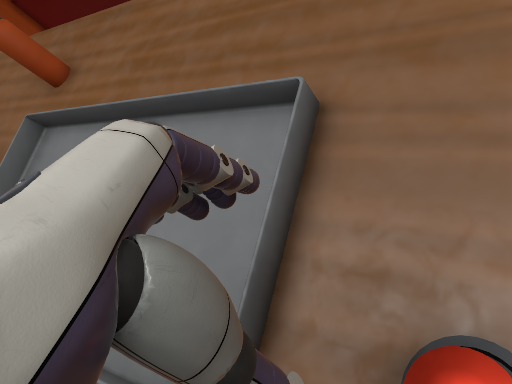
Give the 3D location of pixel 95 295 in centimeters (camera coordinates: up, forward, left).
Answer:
(-2.0, 8.1, 3.1)

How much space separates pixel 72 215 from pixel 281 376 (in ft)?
0.289

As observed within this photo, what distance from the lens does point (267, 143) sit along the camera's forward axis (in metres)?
0.495

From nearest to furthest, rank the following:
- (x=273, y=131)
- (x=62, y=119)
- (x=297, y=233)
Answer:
(x=297, y=233) < (x=273, y=131) < (x=62, y=119)

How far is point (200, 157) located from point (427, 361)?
20.6cm

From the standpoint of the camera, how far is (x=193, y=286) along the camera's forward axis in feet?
0.333

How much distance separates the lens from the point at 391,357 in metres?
0.335

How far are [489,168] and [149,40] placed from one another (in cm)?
62.5

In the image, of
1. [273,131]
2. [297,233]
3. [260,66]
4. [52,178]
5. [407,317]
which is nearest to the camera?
[52,178]

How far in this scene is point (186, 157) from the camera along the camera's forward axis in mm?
153

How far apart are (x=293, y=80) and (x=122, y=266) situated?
39.5 centimetres

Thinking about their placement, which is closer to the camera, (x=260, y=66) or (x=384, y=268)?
(x=384, y=268)

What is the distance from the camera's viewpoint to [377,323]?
0.351 m

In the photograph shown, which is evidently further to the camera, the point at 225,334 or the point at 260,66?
the point at 260,66

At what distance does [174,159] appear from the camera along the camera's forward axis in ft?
0.435

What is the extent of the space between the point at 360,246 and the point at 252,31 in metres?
0.381

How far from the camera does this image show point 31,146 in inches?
31.25

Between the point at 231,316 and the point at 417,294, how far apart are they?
277 mm

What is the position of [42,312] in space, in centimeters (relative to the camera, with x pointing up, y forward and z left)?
(-2.1, 7.2, 3.7)

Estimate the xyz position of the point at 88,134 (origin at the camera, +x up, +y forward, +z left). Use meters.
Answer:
(0.101, 0.722, 0.294)

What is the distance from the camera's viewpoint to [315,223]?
42.3cm

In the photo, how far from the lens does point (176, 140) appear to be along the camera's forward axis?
0.485ft

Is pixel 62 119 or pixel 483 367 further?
pixel 62 119
